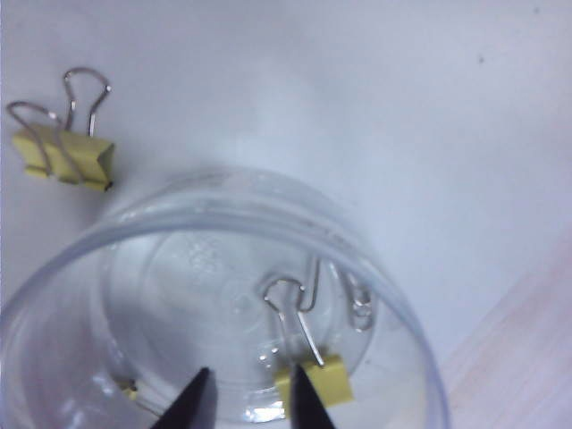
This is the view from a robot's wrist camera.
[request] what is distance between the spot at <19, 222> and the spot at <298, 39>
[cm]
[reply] about 11.0 centimetres
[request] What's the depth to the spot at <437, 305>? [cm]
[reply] about 14.8 centimetres
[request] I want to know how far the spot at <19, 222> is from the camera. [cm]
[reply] about 13.7 centimetres
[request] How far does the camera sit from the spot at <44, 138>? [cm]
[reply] about 12.4 centimetres
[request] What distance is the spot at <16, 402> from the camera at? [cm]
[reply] about 14.7 centimetres
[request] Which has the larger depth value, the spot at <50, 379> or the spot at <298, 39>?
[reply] the spot at <50, 379>
